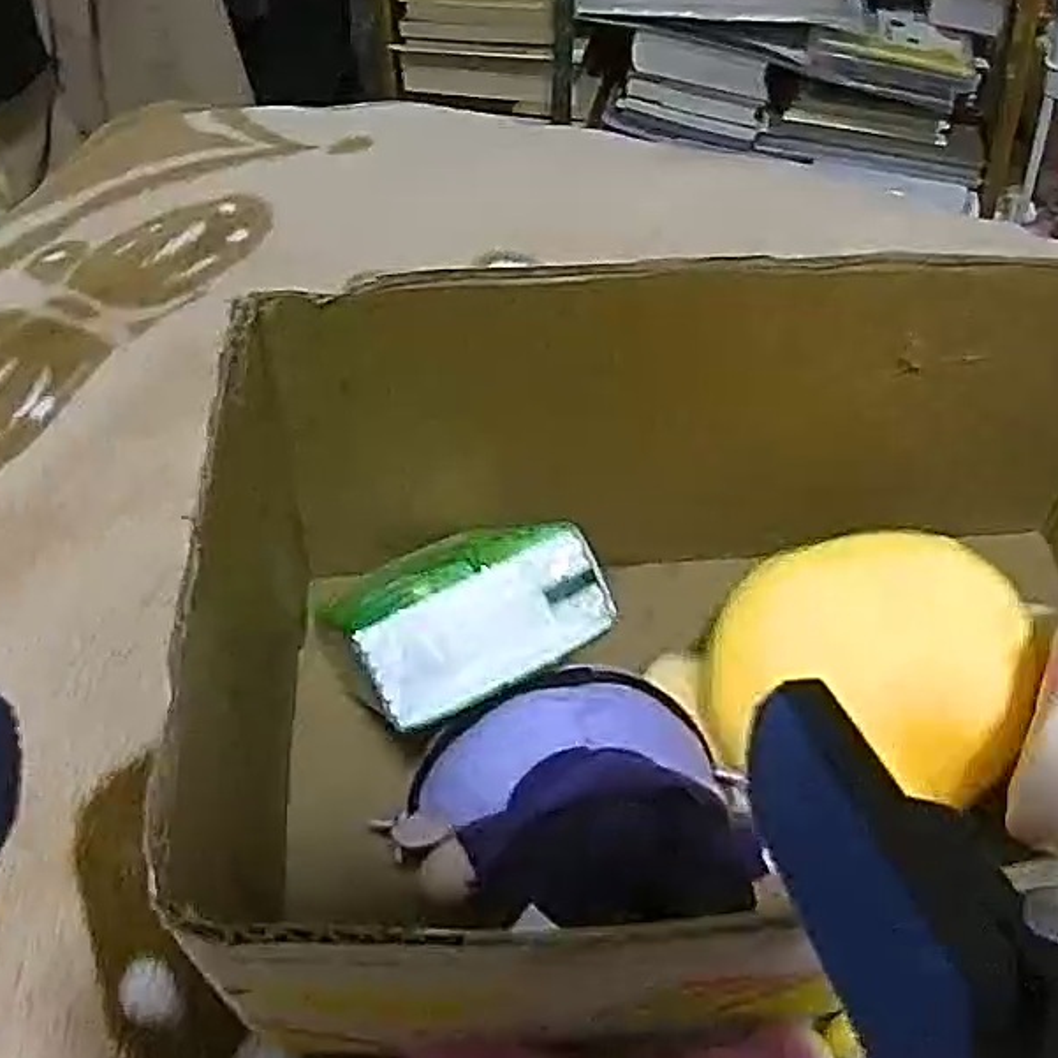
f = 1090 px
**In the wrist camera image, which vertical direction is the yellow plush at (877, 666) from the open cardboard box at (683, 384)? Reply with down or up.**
Down.

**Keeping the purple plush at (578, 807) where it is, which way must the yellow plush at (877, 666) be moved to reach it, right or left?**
Left.

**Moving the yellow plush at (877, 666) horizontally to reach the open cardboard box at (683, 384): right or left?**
Left.

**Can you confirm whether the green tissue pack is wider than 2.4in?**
No.

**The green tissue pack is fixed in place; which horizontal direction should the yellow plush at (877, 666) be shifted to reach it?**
Left.

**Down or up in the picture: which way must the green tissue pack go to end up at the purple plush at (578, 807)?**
Down.

